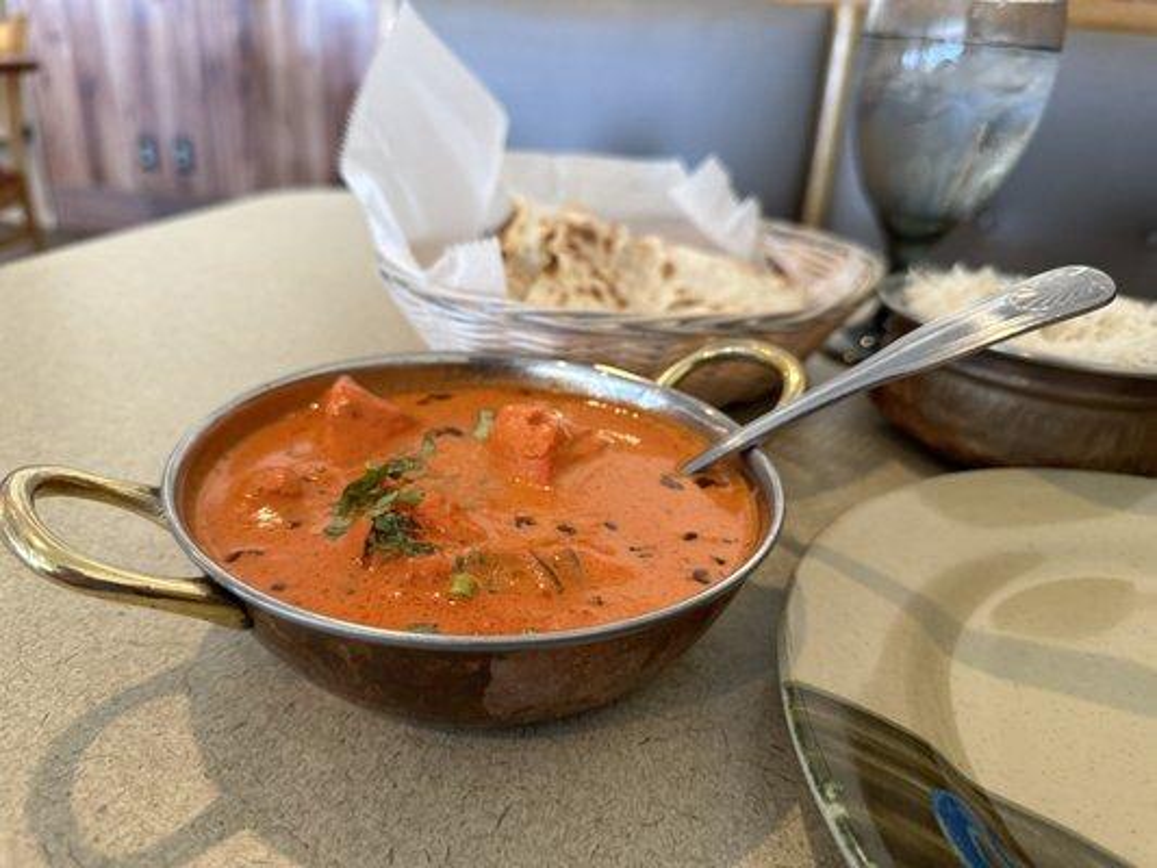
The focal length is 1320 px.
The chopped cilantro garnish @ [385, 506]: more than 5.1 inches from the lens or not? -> Yes.
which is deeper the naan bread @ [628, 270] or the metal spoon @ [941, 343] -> The naan bread.
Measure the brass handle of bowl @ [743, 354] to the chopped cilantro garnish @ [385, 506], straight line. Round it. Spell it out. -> Five inches.
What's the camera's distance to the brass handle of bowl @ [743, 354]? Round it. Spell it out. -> Fifteen inches.
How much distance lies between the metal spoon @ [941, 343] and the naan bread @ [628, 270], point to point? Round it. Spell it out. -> Seven inches.
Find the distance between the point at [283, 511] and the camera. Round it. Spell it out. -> Twelve inches.
